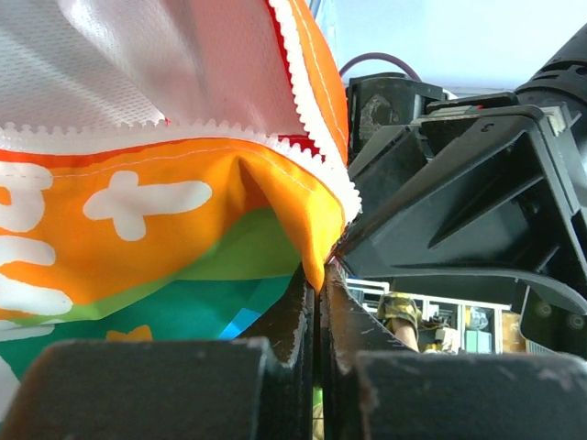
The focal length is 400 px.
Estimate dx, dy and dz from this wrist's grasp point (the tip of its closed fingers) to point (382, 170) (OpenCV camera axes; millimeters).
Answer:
(32, -42, 36)

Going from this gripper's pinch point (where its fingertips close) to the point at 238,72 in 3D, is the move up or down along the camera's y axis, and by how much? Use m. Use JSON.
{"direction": "up", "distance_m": 0.062}

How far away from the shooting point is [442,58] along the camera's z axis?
655 mm

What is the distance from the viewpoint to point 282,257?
0.418 ft

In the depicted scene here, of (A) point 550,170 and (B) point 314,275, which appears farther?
(A) point 550,170

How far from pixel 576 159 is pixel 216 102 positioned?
14.1cm

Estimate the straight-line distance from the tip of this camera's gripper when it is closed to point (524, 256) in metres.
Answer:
0.091

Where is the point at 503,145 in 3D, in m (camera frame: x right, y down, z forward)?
(0.074, -0.026, 0.135)

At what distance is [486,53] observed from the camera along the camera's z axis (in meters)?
0.630

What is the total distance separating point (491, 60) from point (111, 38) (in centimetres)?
66.9

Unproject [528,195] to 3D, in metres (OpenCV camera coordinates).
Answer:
(0.094, -0.010, 0.152)

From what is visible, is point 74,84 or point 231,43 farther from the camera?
point 74,84

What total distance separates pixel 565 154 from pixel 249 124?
0.404ft

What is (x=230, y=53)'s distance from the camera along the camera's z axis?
4.55 inches

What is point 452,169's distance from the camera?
138mm

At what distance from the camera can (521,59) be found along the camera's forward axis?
62.5cm

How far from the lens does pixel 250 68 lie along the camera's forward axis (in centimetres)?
11.4

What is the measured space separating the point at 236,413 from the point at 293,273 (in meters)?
0.099

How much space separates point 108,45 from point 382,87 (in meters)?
0.262

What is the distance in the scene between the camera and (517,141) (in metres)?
0.139

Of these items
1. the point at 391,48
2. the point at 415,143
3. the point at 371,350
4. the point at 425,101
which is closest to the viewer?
the point at 371,350

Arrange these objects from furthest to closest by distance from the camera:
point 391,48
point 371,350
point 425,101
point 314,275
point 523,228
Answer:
point 391,48 → point 425,101 → point 523,228 → point 314,275 → point 371,350

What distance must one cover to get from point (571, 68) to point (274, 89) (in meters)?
0.160

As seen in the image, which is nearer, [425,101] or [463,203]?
[463,203]

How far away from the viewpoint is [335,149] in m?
0.120

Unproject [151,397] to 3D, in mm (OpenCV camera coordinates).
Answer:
(-11, 14, 31)

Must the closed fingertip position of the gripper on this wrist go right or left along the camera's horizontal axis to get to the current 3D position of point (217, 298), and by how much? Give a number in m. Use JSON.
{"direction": "left", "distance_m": 0.034}
